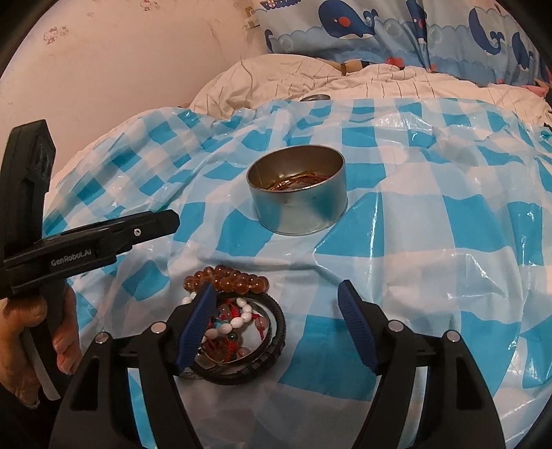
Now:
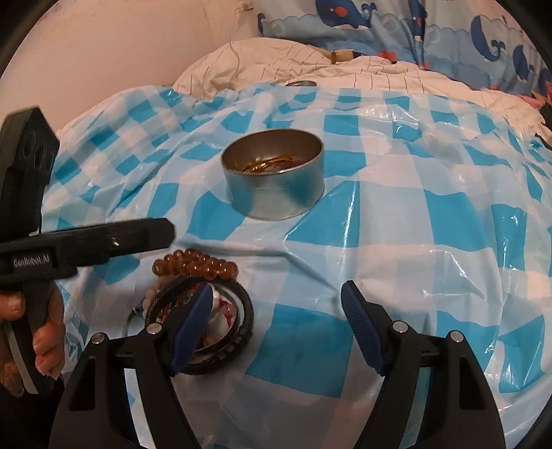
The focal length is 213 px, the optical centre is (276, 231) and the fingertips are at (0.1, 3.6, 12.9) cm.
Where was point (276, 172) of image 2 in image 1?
[301, 189]
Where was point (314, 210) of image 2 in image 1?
[339, 223]
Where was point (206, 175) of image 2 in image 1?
[232, 194]
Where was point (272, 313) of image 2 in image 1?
[304, 323]
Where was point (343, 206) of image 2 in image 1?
[367, 217]
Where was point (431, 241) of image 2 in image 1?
[452, 245]
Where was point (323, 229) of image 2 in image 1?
[350, 240]
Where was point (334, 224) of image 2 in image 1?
[360, 235]
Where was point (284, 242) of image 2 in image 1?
[313, 256]
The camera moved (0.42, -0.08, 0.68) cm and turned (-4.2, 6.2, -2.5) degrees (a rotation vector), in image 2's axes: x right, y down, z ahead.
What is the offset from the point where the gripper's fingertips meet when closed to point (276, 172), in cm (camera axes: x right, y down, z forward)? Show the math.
Match in image 1: (301, 189)
Lens distortion: small
Corrected for the turn = (301, 189) rotated by (4.2, -6.2, 2.5) degrees = (280, 174)
Parallax in x = 280 − 276 = 4 px, too small to triangulate
Depth ≈ 15.7 cm
Right of the camera ≈ 0.0 cm
Down from the camera ≈ -4.5 cm
Offset = (right, down, depth) − fingertips = (0.0, -4.5, 15.7) − (0.1, 3.6, 12.9) = (-0.1, -8.1, 2.8) cm
Between the fingers? no
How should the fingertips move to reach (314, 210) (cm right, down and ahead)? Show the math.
Match in image 1: (339, 223)
Lens distortion: small
Corrected for the turn = (339, 223) rotated by (4.2, -6.2, 2.5) degrees = (315, 210)
Parallax in x = 315 − 314 = 1 px, too small to triangulate
Depth ≈ 15.9 cm
Right of the camera = (x − centre x) × depth / focal length = (314 − 276) × 15.9 / 213 = 2.8 cm
Down from the camera = (y − centre y) × depth / focal length = (210 − 231) × 15.9 / 213 = -1.6 cm
Offset = (right, down, depth) − fingertips = (2.8, -1.6, 15.9) − (0.1, 3.6, 12.9) = (2.7, -5.2, 3.0) cm
Between the fingers? no
